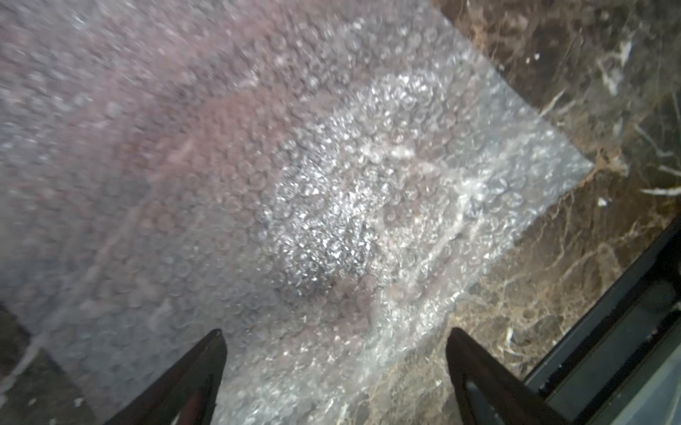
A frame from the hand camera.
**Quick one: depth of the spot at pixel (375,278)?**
15.4 cm

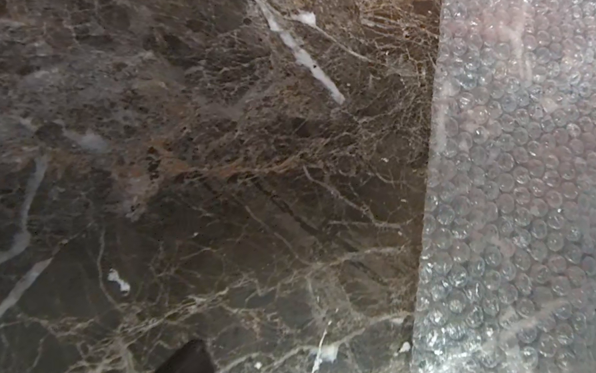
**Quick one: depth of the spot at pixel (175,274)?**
19.8 cm

